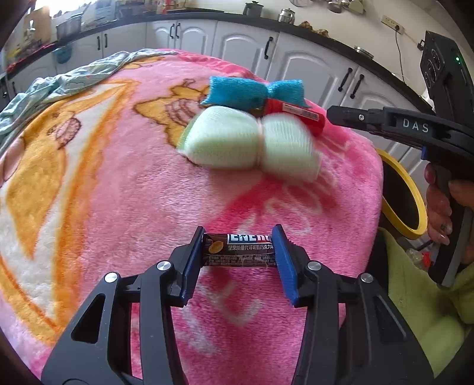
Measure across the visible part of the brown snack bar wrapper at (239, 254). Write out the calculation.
True span ≈ 2.1 cm
Opposite edges: (239, 234), (239, 267)
Apparent span = 267 - 234 = 33 px
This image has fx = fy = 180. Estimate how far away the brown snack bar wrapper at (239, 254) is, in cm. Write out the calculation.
Distance from the camera = focal length × true span / apparent span = 180 × 2.1 / 33 = 11.5 cm
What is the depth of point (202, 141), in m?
0.154
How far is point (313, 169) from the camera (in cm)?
16.8
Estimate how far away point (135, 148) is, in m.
0.167
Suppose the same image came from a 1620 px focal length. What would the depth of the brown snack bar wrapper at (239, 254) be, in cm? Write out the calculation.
Distance from the camera = focal length × true span / apparent span = 1620 × 2.1 / 33 = 103.1 cm
